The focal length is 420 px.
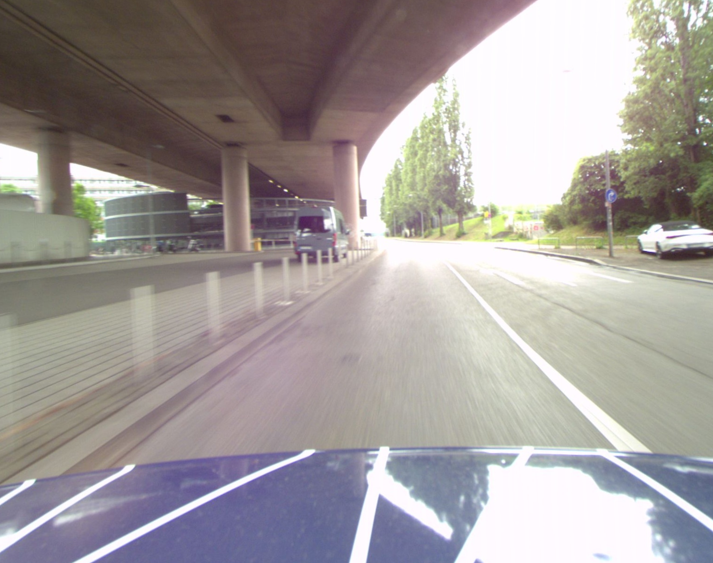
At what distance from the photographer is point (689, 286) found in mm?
10768

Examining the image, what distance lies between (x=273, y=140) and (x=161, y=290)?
24.8 meters

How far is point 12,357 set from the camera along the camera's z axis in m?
5.99

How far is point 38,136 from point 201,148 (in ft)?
64.5

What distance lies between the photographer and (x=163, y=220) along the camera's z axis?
49308 mm

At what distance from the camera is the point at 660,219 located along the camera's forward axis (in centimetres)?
2591

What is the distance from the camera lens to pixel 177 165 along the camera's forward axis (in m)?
45.6

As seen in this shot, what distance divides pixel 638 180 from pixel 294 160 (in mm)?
30327

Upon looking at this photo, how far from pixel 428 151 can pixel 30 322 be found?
222 ft

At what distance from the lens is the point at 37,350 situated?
6.28 metres

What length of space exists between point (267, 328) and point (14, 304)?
20.9 ft

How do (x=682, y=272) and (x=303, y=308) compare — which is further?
(x=682, y=272)

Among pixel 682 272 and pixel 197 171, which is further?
pixel 197 171

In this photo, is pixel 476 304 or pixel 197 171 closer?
pixel 476 304

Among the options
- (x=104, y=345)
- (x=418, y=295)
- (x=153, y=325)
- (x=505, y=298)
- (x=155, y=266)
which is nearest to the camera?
(x=104, y=345)

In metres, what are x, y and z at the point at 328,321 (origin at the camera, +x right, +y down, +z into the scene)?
(-0.49, 0.73, 8.22)

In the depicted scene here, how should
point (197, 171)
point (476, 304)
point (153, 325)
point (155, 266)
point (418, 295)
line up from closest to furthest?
point (153, 325)
point (476, 304)
point (418, 295)
point (155, 266)
point (197, 171)

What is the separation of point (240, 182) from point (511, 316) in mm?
30622

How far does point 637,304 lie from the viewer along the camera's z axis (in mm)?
8682

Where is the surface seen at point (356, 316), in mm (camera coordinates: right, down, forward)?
(30, 663, 8622)

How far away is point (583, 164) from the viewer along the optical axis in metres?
27.5

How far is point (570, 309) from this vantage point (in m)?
8.41

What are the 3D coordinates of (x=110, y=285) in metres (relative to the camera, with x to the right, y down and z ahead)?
(-6.90, 0.06, 12.65)
